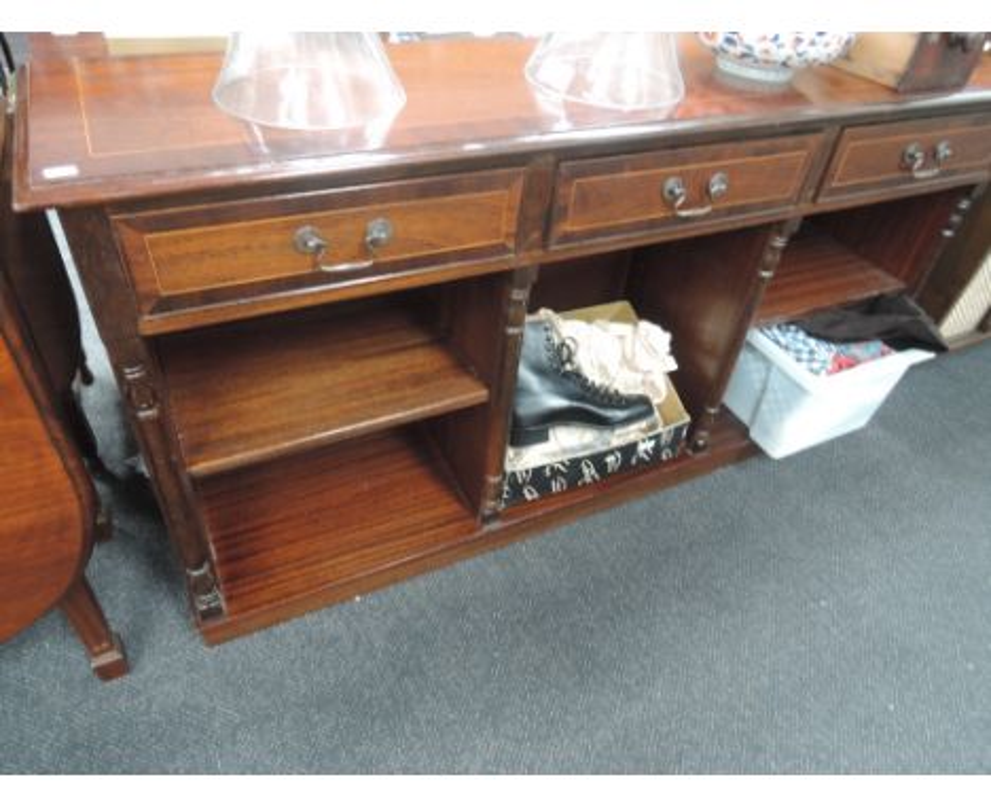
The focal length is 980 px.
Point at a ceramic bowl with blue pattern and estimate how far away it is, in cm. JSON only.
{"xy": [773, 51], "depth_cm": 142.8}
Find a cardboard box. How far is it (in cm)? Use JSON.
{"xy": [610, 456], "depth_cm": 178.7}
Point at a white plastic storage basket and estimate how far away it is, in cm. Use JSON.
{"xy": [807, 394], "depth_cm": 184.7}
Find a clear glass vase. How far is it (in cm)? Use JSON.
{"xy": [308, 81], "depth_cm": 126.4}
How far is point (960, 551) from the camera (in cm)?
188.7
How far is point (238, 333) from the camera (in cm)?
154.6
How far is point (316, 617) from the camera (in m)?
1.65
